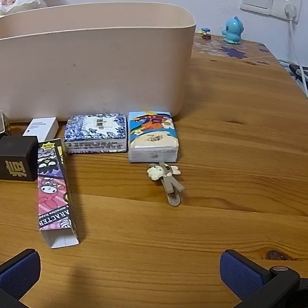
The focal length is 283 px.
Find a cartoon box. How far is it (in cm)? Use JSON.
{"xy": [55, 194], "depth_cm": 22.2}
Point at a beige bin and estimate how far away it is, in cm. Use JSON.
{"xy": [75, 61], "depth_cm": 26.7}
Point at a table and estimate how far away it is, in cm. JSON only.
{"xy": [210, 223], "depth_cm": 23.2}
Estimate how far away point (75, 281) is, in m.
0.195
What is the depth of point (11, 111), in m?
0.318
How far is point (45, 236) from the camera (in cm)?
20.4
